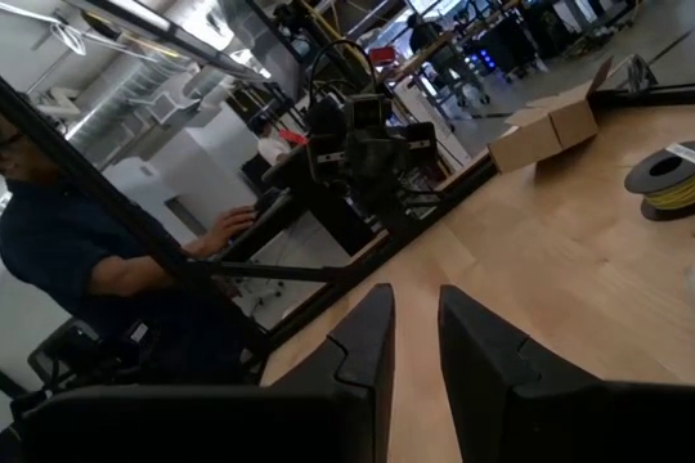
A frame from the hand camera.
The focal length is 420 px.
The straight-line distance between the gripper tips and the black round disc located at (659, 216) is 35cm.
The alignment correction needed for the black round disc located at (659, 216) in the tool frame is 24cm right and 6cm down.
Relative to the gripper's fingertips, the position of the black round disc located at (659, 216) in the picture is higher.
